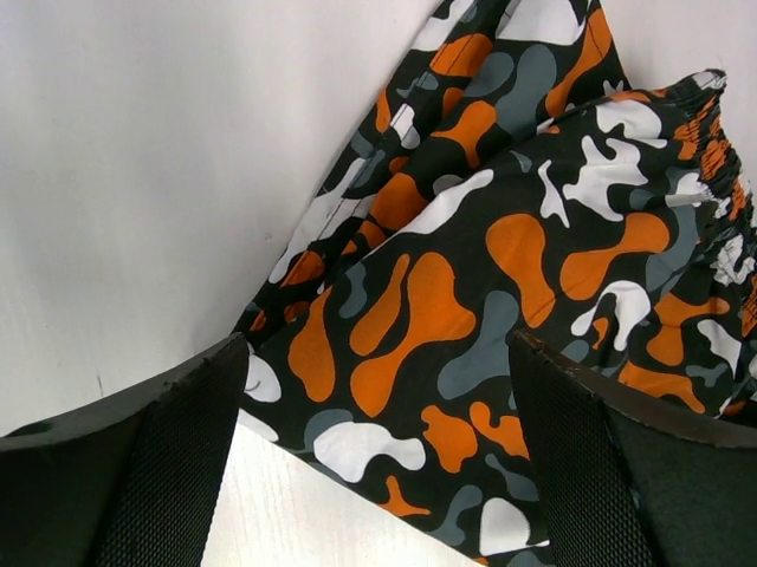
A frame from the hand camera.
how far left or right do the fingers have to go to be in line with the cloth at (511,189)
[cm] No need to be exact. I'd say 6 cm right.
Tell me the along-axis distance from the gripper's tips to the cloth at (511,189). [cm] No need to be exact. 7 cm from the fingertips.
